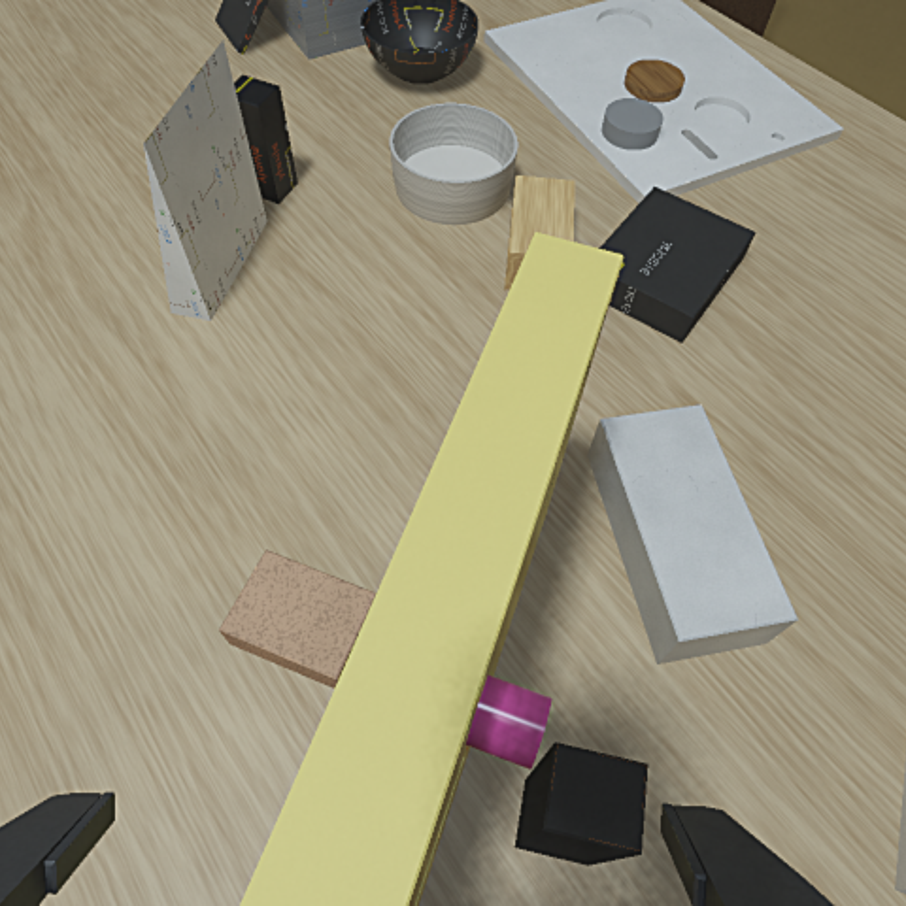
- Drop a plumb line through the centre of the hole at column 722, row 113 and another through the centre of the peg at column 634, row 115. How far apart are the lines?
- ~2.8 in.
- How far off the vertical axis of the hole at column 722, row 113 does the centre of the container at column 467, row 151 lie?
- ~7.8 in.
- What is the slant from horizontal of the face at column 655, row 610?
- ~90 deg.
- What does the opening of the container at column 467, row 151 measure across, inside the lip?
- ~2.8 in.
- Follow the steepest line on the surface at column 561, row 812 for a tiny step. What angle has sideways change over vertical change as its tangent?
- ~90 deg.
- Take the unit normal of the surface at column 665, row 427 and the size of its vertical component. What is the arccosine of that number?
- ~0 deg.
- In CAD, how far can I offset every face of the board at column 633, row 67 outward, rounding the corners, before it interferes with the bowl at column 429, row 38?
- ~1.1 in.
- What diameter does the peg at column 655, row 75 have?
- ~1.6 in.
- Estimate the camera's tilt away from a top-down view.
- ~32 deg.
